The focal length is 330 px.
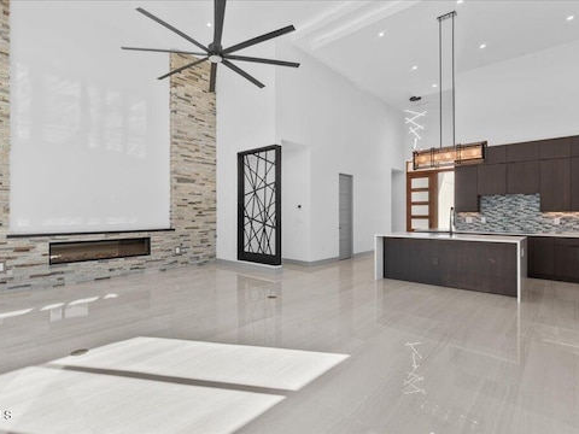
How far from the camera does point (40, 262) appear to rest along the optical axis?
16.5 feet

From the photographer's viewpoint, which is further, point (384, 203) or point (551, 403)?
point (384, 203)

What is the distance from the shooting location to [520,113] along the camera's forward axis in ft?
23.2

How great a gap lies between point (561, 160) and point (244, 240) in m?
6.29

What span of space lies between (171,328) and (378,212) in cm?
778

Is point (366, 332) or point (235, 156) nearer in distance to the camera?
point (366, 332)

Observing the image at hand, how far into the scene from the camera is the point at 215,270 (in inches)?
270

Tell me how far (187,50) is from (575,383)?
7865 mm

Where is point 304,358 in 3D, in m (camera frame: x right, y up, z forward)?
(0.12, -1.19, 2.77)

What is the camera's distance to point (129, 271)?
618 centimetres

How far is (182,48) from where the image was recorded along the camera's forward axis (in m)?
7.03

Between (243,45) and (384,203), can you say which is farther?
(384,203)

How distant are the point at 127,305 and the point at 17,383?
2.05 metres

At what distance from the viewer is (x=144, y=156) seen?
647 centimetres

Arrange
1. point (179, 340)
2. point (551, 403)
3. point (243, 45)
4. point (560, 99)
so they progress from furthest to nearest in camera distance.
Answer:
point (560, 99) → point (243, 45) → point (179, 340) → point (551, 403)

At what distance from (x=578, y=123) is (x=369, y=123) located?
456 cm

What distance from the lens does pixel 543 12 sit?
5776 mm

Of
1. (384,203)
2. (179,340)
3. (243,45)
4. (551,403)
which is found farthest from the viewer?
(384,203)

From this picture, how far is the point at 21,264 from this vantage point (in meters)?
4.85

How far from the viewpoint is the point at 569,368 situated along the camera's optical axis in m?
2.73

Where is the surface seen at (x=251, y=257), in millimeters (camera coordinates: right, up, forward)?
(-861, -889, 7184)

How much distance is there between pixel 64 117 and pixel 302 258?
5305mm

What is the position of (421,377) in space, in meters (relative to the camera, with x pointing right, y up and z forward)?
(0.96, -1.18, 2.50)
